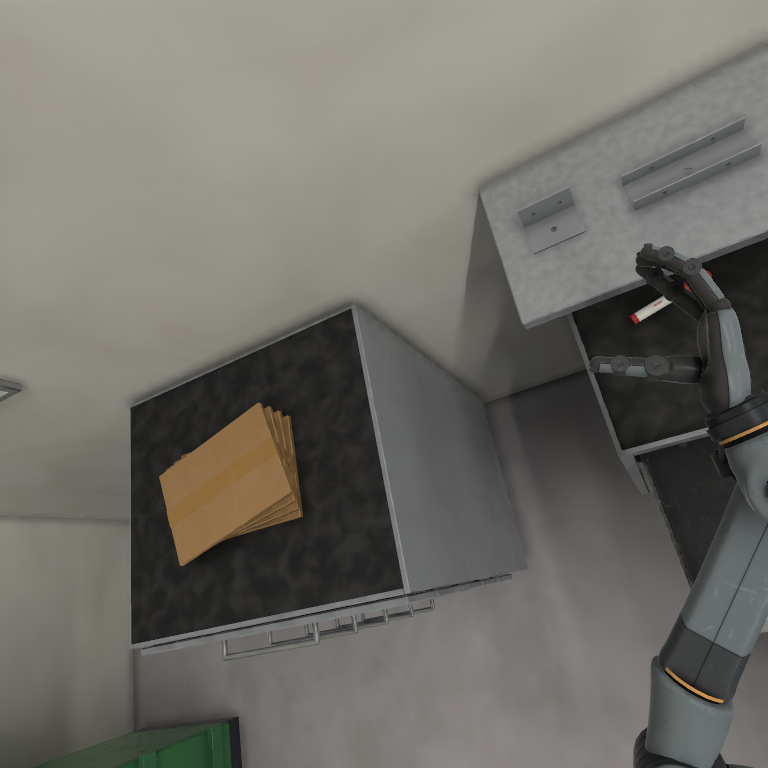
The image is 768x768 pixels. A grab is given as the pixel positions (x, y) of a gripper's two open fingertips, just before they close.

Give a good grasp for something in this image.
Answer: [[685, 141], [733, 146]]

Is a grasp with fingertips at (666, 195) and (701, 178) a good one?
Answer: No

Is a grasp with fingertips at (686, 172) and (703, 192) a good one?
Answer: Yes

